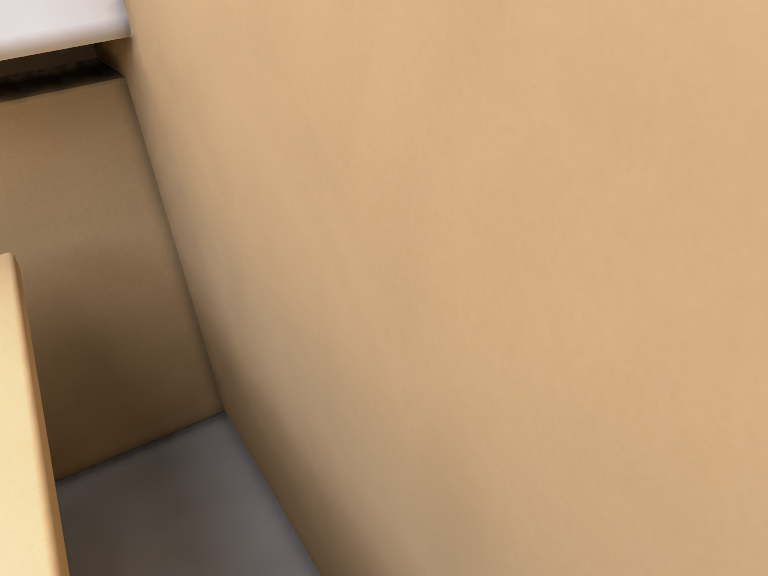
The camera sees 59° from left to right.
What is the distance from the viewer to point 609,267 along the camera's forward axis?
324mm

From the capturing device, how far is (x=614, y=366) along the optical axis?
0.345m

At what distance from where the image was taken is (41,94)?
4.696ft

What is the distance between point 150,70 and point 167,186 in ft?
1.085

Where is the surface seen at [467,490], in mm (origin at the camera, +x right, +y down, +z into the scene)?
(70, 171, 568)

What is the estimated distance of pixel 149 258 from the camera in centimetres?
166.8

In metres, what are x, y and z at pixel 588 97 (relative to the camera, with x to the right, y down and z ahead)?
(0.091, -0.085, 0.299)

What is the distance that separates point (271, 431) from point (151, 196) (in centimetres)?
66.1

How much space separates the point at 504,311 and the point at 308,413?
2.079ft

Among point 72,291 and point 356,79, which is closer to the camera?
point 356,79

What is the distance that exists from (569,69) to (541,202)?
0.073 meters

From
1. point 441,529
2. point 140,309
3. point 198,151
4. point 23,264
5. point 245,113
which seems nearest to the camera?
point 441,529

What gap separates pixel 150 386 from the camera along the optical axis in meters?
1.798

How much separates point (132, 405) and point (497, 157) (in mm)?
1642

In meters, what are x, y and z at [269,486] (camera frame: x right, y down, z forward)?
(-0.279, 0.484, 1.645)

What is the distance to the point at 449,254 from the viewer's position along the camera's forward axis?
0.459 m

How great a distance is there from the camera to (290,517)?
59.42 inches

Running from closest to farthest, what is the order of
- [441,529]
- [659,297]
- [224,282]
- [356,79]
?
[659,297], [356,79], [441,529], [224,282]

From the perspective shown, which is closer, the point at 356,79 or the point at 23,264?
the point at 356,79

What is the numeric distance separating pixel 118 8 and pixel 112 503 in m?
1.156

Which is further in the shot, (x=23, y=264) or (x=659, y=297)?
(x=23, y=264)

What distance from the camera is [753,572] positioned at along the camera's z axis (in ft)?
1.008

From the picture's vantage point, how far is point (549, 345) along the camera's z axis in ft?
1.281
